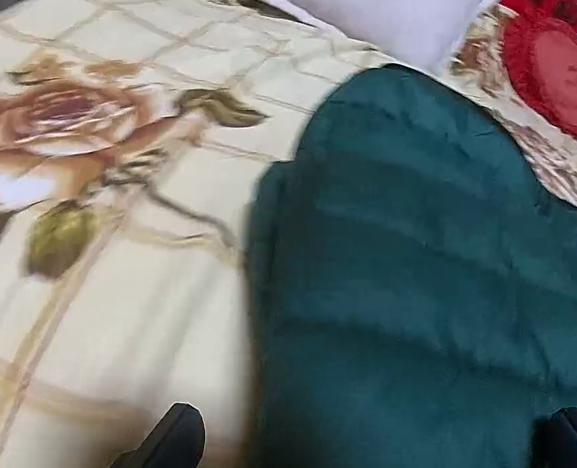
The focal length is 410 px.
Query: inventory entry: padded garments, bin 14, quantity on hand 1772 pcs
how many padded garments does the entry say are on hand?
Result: the entry lists 1772 pcs on hand.
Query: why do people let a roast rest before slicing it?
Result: resting helps the meat hold on to its juices so less runs out when you cut it.
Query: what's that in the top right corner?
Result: it's something red and soft-looking, partly cut off by the edge of the picture.
Query: Give me the depth of the spot at 234,432. [centimetres] Return JSON.
Result: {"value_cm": 14.5}
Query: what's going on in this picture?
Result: a dark green quilted item, maybe a folded jacket or vest, is lying on a cream fabric with a floral pattern, with dark gripper tips at the bottom edge.
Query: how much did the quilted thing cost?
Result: can't tell from the photo
